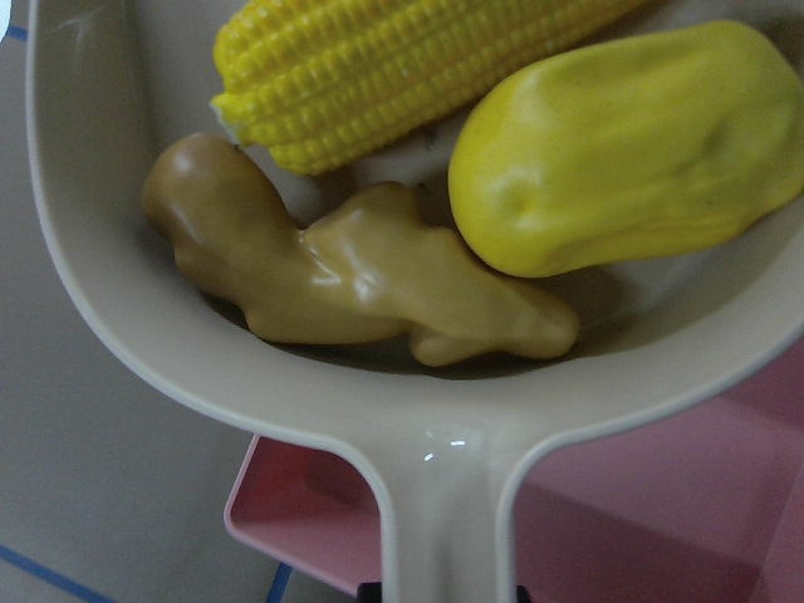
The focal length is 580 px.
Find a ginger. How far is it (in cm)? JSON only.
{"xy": [369, 273], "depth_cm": 15.5}
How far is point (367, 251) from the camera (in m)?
0.16
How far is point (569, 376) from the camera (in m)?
0.15
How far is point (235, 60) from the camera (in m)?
0.15
